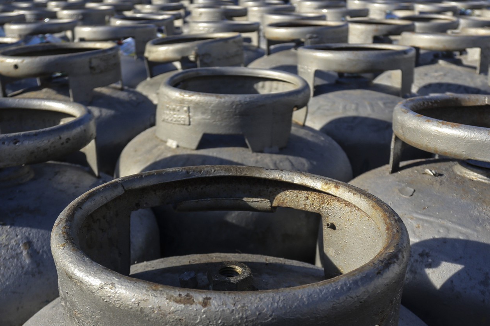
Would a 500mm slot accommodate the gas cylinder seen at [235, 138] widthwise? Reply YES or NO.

YES

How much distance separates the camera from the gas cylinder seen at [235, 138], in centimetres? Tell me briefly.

The estimated depth of the gas cylinder seen at [235, 138] from the camera is 113.8cm.

